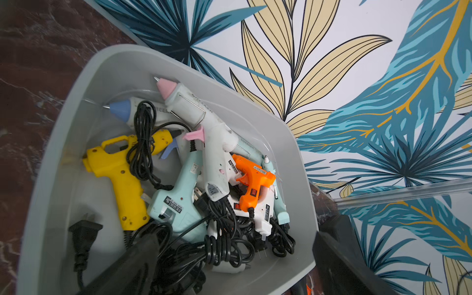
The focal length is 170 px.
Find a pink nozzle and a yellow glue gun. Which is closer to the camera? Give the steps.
Pink nozzle: at (166, 86), depth ≈ 24.6 cm
Yellow glue gun: at (109, 165), depth ≈ 20.3 cm
Comparison: 20.3 < 24.6
Closer: yellow glue gun
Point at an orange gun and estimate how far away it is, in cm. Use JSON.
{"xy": [256, 177], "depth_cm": 32.0}
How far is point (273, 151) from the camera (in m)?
0.505
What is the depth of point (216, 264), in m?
0.212
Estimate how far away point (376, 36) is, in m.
0.301
